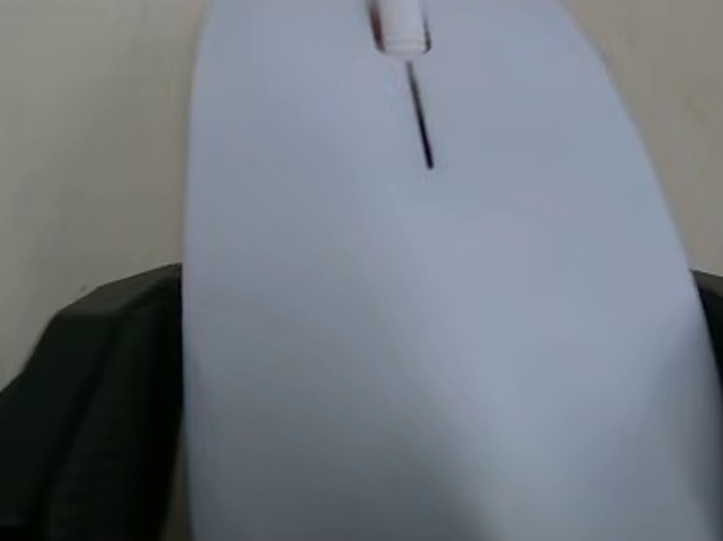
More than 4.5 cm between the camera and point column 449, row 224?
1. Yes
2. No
1.
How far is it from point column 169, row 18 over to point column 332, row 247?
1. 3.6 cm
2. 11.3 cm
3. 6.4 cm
3.
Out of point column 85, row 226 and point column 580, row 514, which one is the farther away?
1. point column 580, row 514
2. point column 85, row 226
2.
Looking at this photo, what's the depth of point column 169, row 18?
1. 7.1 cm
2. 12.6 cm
2.
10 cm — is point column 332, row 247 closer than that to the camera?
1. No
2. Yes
2.
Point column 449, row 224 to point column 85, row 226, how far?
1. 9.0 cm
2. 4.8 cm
2.
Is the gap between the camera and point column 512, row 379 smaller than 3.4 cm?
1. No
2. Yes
1.
